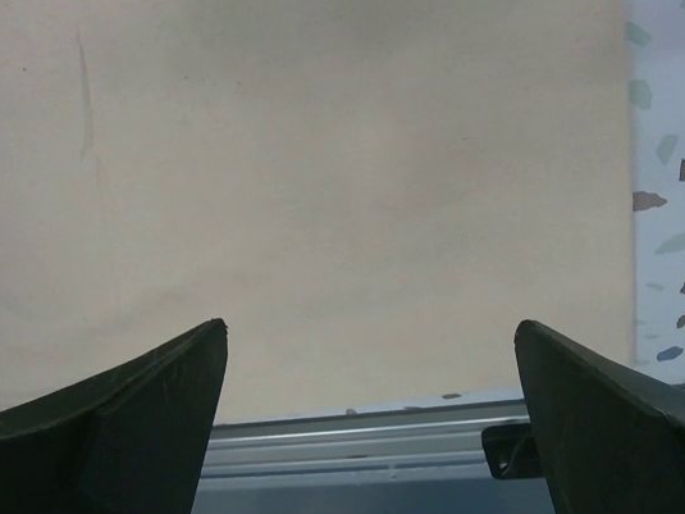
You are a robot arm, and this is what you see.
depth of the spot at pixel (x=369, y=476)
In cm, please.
44.4 cm
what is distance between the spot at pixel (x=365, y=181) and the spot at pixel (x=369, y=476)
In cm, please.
31.0 cm
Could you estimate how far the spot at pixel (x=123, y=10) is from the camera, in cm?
19.9 cm
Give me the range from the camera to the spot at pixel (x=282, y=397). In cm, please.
37.6 cm
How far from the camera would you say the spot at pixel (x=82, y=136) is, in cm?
24.0 cm
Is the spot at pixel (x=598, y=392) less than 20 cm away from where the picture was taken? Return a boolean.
true
